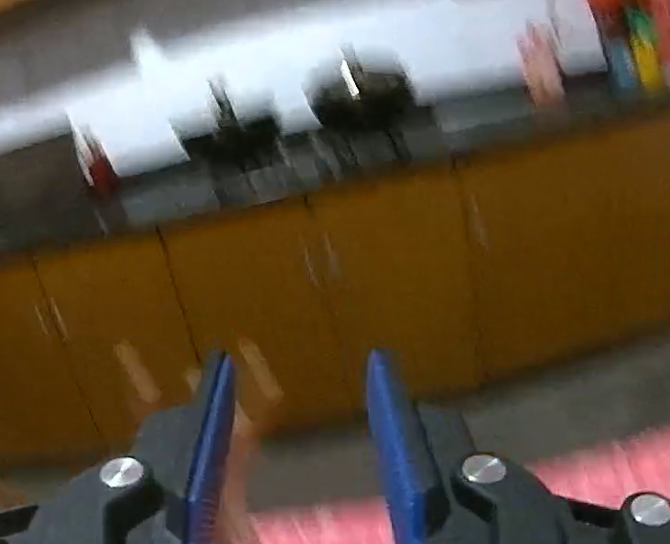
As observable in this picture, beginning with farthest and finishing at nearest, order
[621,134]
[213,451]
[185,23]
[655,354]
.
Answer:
[185,23], [655,354], [621,134], [213,451]

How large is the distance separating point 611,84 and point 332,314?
1255 mm

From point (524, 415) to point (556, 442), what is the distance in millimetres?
154

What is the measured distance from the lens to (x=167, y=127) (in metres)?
1.819

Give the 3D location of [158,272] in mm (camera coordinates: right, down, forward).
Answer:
(-445, 6, 1379)

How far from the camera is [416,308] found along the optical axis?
1.446 meters

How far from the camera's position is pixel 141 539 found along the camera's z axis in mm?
69

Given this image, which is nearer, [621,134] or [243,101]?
[621,134]

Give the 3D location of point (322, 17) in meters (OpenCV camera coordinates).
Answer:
(-0.034, -0.845, 1.741)

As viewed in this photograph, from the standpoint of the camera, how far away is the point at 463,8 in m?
1.748

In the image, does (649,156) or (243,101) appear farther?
(243,101)

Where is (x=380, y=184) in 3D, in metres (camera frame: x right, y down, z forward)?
(0.110, -0.211, 1.344)

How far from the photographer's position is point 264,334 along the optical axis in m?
1.444

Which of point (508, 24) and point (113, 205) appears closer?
point (113, 205)

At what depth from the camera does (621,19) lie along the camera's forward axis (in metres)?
1.665

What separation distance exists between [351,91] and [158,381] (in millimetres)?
957

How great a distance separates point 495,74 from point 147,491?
1971 millimetres

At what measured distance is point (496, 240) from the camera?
140.2cm

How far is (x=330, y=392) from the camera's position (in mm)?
1510

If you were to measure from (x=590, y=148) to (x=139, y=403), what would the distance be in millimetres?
1410

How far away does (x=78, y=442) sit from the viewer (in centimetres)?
153.4

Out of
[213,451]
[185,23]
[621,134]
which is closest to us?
[213,451]

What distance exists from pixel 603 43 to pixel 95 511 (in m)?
2.131
